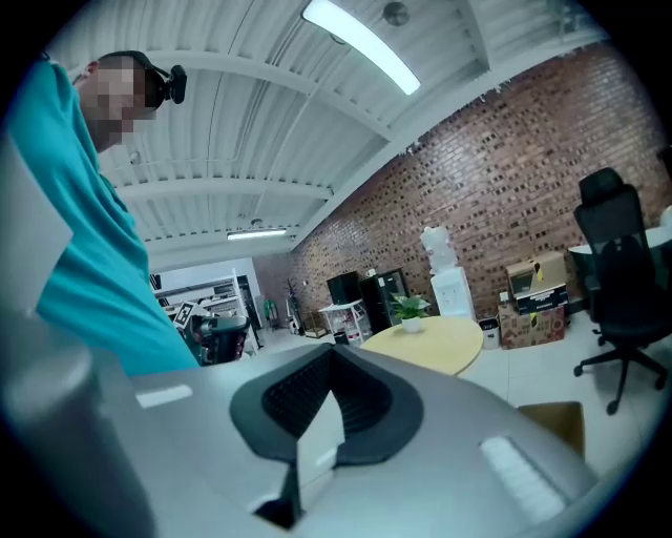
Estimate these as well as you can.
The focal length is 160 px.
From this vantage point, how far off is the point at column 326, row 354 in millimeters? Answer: Maybe 92 mm.
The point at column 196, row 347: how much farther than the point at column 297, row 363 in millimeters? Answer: 157 mm, approximately.
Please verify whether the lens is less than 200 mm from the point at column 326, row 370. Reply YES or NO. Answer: YES
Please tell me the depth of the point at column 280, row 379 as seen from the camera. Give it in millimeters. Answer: Looks like 60 mm.
